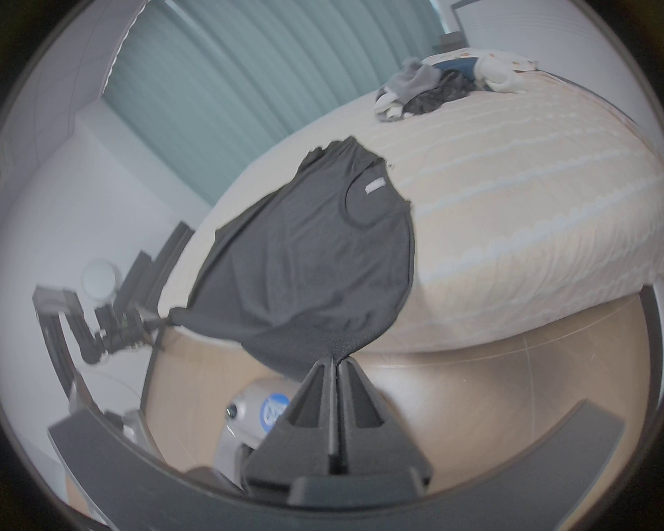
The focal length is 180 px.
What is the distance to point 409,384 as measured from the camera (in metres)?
0.42

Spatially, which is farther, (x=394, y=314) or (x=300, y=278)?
(x=300, y=278)

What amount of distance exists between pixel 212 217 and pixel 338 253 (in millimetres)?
1007

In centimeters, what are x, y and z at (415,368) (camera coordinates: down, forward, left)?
(28.8, 43.2, -23.5)

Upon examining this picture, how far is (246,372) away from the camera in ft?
2.48

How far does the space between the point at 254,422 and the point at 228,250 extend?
0.43 meters

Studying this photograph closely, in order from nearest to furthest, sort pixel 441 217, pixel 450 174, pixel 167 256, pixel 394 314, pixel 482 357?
pixel 394 314
pixel 441 217
pixel 450 174
pixel 482 357
pixel 167 256

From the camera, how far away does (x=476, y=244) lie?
14.3cm

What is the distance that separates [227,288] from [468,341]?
0.44 meters

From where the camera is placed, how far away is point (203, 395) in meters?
0.80

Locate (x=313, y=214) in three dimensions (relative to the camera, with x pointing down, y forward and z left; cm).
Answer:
(-8.7, 29.9, 3.1)

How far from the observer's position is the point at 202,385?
33.69 inches

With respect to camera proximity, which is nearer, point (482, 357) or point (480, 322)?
point (480, 322)

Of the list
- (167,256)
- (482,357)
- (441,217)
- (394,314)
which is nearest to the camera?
(394,314)

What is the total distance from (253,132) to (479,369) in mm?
2369

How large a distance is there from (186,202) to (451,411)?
3.21 m

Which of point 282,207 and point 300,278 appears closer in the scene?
point 300,278

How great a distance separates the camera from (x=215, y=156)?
174.2 centimetres

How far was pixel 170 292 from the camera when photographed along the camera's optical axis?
0.63 m

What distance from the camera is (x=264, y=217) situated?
1.353ft

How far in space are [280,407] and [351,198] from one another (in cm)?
44.7

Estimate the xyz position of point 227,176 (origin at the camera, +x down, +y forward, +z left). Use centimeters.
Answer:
(-116.3, 201.0, 136.5)

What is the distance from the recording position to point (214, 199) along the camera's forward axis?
2333 mm
